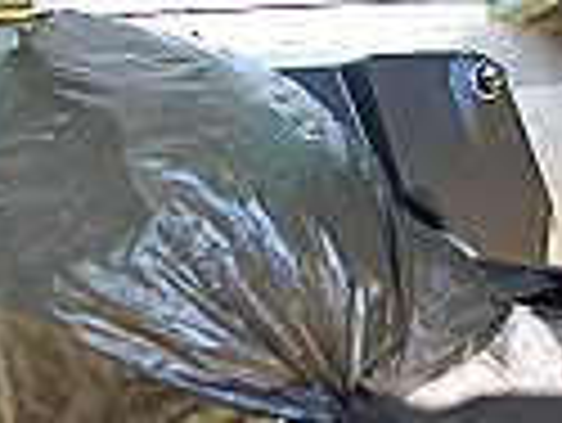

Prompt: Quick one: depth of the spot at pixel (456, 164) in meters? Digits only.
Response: 0.563

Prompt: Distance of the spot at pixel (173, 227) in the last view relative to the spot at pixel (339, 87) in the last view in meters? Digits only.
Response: 0.481

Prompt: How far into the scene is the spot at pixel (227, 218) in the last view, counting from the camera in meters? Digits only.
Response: 0.136

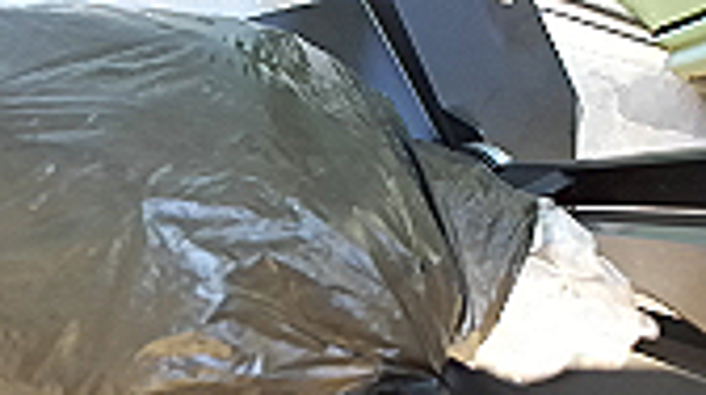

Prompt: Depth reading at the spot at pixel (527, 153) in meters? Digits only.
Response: 0.548

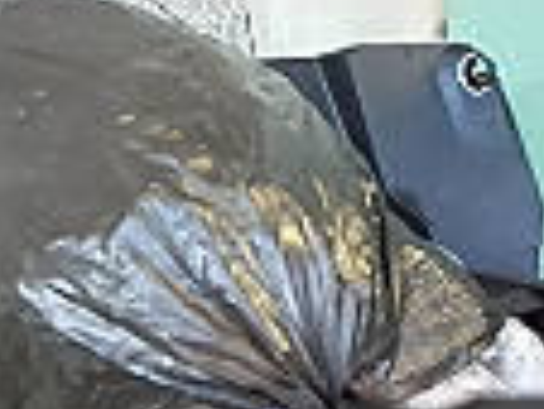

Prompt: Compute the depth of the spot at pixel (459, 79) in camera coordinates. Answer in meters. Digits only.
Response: 0.602

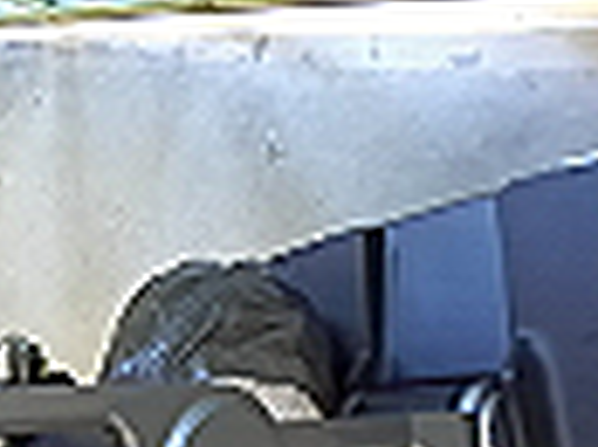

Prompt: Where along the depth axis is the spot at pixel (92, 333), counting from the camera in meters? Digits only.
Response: 1.713

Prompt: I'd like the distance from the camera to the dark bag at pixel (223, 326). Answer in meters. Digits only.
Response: 0.576

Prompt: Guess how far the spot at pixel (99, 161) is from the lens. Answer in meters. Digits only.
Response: 1.854

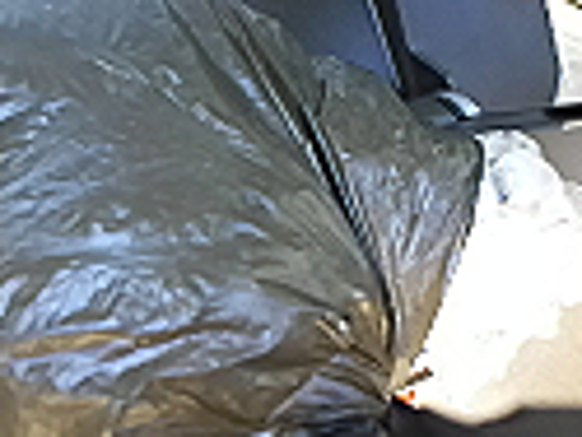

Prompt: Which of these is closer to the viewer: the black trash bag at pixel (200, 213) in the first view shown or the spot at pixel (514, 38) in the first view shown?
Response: black trash bag at pixel (200, 213) in the first view shown

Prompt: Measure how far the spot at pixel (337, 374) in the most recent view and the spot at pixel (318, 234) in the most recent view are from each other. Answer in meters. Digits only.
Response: 0.041

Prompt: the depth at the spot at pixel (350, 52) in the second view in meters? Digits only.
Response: 0.512

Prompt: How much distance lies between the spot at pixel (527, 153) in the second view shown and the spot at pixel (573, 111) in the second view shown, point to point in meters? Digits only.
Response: 0.117

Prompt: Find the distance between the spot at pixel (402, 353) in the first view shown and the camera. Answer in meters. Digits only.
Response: 0.137

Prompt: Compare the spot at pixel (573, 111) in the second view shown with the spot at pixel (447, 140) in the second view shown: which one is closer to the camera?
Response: spot at pixel (447, 140) in the second view shown

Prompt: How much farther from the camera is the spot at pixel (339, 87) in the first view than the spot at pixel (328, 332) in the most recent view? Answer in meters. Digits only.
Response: 0.446

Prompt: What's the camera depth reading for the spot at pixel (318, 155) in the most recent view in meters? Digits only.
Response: 0.142

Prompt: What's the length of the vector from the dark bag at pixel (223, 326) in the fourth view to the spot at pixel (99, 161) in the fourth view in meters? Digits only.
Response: 1.417

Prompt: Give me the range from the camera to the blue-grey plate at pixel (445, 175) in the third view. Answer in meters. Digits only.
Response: 0.574

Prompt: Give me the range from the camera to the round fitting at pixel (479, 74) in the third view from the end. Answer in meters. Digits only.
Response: 0.617

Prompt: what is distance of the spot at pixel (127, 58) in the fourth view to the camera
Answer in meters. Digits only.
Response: 1.849

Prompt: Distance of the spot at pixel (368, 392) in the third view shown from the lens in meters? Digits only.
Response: 0.124

